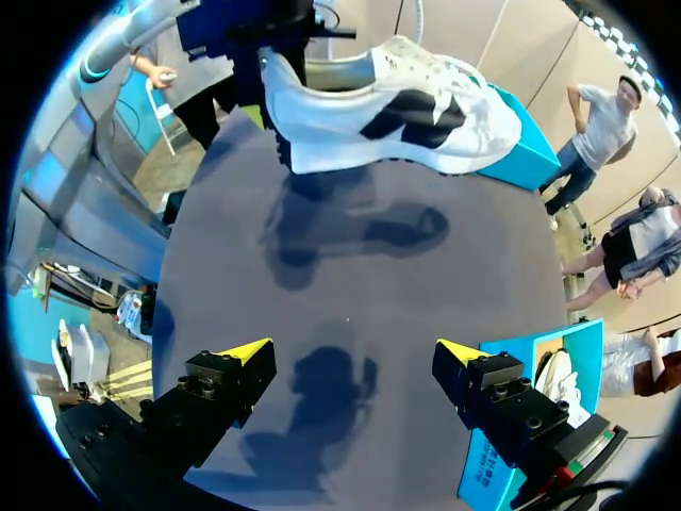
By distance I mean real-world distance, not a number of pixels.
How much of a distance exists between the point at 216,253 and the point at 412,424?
1.533 feet

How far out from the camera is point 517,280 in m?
0.40

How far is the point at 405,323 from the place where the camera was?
1.170 feet

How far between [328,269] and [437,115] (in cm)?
28.6

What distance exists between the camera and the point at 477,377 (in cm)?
6.8

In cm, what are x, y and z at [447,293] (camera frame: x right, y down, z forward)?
(16.6, 5.7, 37.9)

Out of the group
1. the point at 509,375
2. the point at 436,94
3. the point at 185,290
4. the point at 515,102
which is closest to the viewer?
the point at 509,375

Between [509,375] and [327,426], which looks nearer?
[509,375]

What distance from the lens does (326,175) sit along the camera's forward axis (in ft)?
1.44

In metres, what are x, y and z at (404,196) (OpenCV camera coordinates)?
(0.100, -0.133, 0.436)

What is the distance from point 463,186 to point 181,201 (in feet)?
3.84

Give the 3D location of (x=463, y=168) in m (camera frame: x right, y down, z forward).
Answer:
(0.112, -0.096, 0.199)

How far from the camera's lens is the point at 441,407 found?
12.29 inches

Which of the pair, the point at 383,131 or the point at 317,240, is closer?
the point at 383,131

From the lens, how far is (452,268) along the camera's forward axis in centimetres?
39.5

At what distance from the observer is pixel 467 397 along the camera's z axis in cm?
7.1

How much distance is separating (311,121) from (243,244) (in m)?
0.29

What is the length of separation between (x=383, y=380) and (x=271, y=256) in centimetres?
28.3

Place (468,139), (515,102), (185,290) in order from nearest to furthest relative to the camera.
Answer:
(468,139) < (185,290) < (515,102)

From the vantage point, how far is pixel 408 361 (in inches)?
13.25

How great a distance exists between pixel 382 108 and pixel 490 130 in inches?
4.51

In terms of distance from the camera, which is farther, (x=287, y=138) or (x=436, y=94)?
(x=287, y=138)

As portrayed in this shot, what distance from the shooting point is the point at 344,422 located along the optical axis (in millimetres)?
296
